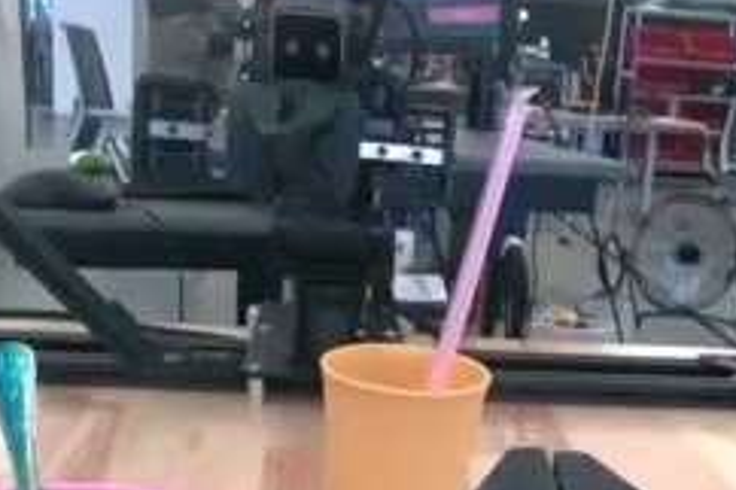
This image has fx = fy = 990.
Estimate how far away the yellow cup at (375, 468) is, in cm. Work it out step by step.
Real span ≈ 6.7 cm
Opposite edges: (326, 468), (466, 468)
Span in the image = 466 − 326 = 140 px
Depth = focal length × real span ÷ span in the image = 990 × 6.7 ÷ 140 = 47.4 cm
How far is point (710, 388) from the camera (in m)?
0.815
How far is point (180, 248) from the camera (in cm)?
108.1
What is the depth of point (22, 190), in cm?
104.5
